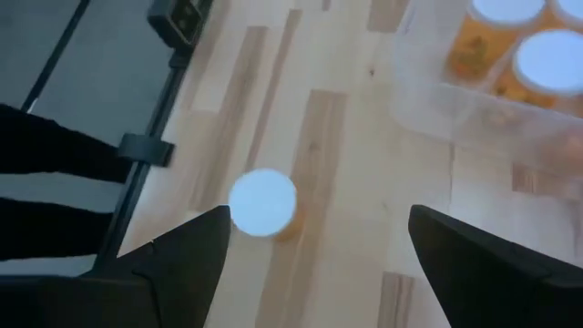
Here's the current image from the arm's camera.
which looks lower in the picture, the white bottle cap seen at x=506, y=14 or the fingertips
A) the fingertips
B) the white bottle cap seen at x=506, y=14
A

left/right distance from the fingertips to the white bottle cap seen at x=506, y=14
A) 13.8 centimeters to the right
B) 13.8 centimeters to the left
A

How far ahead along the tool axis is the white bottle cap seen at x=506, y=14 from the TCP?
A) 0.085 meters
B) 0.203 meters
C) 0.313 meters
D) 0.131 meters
D

